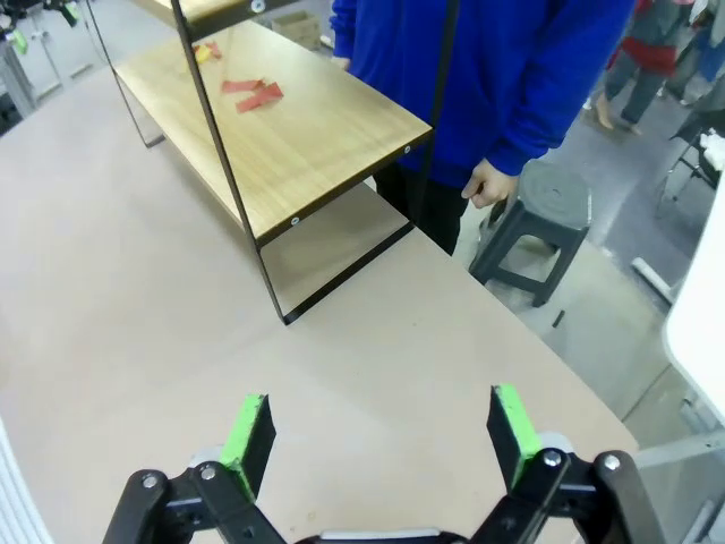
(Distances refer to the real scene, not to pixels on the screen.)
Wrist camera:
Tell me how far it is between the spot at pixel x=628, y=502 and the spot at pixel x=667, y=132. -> 2883 millimetres
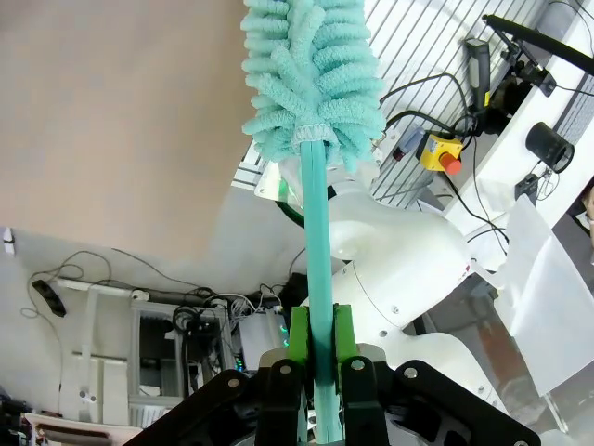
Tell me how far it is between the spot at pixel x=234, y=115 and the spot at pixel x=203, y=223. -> 196 millimetres
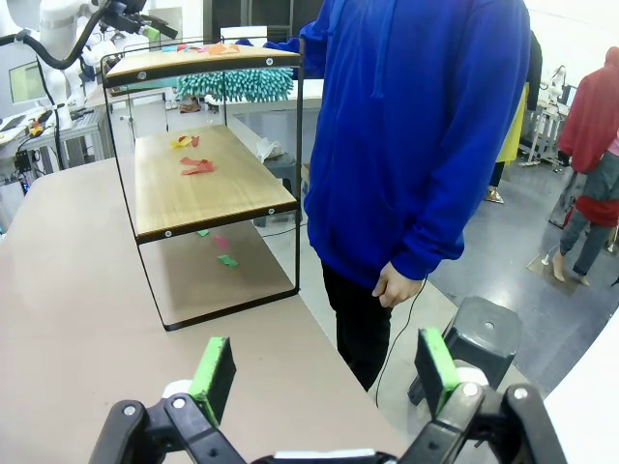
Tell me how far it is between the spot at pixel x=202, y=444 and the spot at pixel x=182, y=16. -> 6525 millimetres
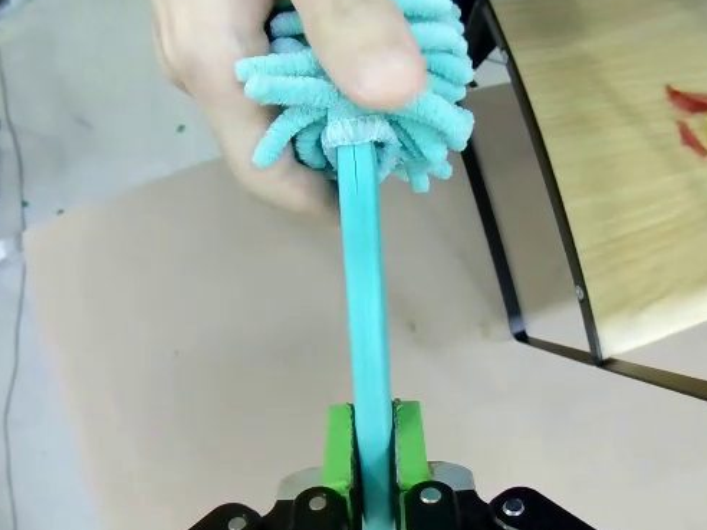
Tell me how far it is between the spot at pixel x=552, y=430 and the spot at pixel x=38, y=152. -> 1565 millimetres
